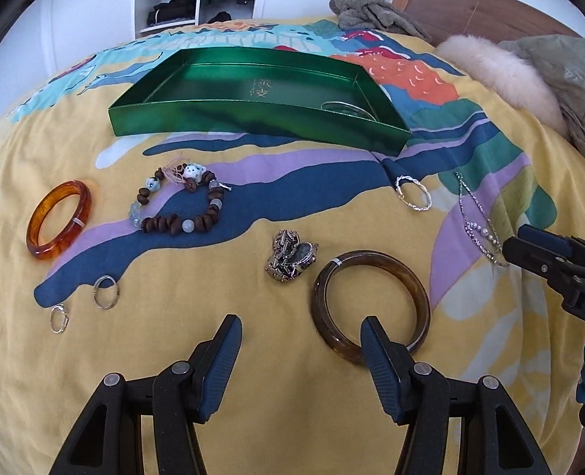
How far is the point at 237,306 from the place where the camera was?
0.128 metres

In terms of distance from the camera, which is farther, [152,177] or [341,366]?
[152,177]

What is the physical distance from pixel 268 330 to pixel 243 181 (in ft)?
0.351

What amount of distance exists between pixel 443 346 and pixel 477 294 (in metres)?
0.059

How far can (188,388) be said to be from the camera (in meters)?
0.066

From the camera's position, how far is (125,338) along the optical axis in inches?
4.18

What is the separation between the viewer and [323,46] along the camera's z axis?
1.567ft

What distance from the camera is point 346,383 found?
0.111m

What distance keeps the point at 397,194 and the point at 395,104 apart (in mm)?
185

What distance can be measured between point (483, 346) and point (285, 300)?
14.9 centimetres

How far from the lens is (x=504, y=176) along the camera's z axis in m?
0.215

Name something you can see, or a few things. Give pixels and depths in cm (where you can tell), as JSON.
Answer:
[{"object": "bedspread", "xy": [295, 383], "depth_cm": 10.9}, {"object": "fur-trimmed jacket", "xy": [552, 85]}, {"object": "dark brown bangle", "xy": [371, 306]}, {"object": "green tray", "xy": [255, 120], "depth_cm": 20.2}, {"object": "amber bangle", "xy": [56, 219]}, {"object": "bead bracelet", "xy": [179, 206]}]

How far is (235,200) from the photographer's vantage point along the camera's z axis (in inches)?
6.50

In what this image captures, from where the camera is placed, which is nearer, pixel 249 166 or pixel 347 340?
pixel 347 340

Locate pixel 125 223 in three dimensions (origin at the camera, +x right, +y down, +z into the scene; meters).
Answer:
(-0.115, -0.012, 0.142)

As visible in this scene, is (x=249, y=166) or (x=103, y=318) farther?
(x=249, y=166)

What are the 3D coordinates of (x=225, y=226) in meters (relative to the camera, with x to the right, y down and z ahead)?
(-0.042, -0.007, 0.153)

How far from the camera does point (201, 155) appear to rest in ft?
0.600
